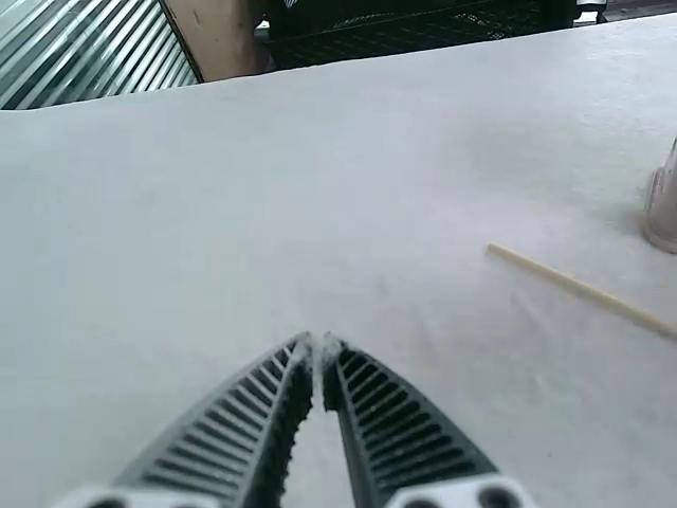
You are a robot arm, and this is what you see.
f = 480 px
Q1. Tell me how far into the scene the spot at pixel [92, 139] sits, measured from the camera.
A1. 361 mm

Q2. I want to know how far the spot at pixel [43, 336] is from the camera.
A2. 257 mm

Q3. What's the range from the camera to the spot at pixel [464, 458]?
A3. 90 mm

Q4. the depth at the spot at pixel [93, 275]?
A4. 275 mm

